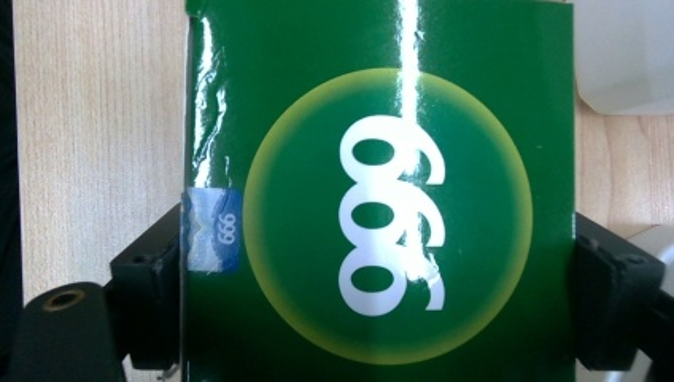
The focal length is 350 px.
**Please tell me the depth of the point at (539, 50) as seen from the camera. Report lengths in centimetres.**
About 6.6 centimetres.

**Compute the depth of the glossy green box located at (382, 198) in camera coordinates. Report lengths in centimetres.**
Its depth is about 5.8 centimetres.

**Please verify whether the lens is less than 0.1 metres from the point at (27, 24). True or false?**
False.

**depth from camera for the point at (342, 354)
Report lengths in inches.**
Close to 2.3 inches.

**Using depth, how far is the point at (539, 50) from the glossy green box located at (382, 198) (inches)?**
roughly 1.7 inches

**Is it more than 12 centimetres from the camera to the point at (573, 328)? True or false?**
False.

